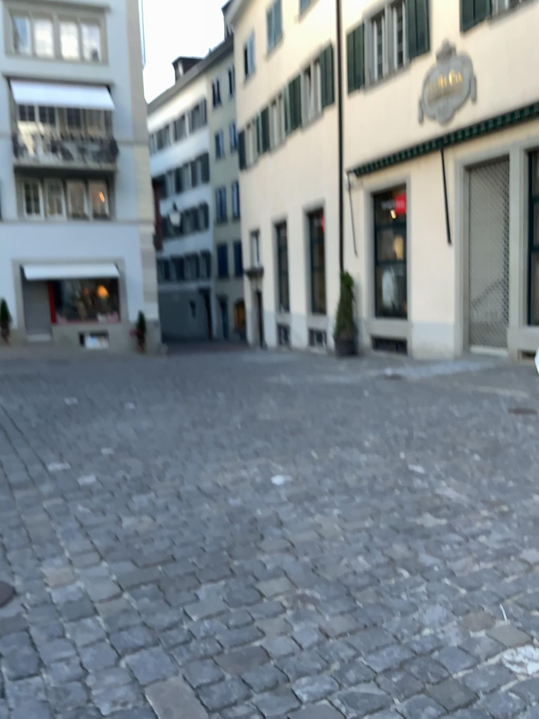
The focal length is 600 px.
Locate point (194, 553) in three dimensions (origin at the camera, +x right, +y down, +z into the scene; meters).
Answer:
(-0.36, 0.98, 2.93)

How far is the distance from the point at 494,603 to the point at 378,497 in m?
1.31

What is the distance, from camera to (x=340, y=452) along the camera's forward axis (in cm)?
466

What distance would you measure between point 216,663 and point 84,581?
2.89 feet

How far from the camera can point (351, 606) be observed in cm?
243

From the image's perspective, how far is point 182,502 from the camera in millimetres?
3623

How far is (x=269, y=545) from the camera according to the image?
9.90ft

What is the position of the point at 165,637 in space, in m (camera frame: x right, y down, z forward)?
(-0.38, 1.05, 2.23)

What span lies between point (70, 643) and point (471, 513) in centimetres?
222

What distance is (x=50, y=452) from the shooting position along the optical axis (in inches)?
186

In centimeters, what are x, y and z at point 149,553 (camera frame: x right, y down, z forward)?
(-58, 98, 294)

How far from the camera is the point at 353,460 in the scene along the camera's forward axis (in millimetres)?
4453

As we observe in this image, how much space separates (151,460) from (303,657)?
102 inches

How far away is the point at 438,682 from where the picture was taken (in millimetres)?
1958

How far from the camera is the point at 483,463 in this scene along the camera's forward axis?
4309mm

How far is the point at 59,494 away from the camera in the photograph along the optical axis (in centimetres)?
380

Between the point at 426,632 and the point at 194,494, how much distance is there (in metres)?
1.86
